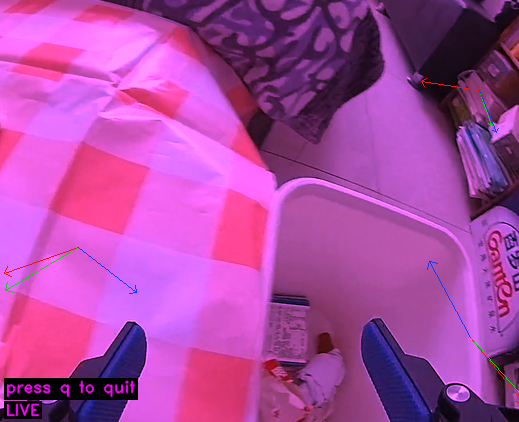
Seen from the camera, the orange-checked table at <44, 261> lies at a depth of 17.2 cm.
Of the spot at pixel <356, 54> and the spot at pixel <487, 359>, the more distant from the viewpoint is the spot at pixel <487, 359>.
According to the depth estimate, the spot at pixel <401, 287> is 35.7 cm from the camera.
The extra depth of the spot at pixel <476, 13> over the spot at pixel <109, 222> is 54.1 cm.
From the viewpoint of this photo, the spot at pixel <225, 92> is 44.9 cm away.
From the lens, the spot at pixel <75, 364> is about 15.1 cm away.
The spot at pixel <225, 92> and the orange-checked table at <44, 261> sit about 35.0 cm from each other.
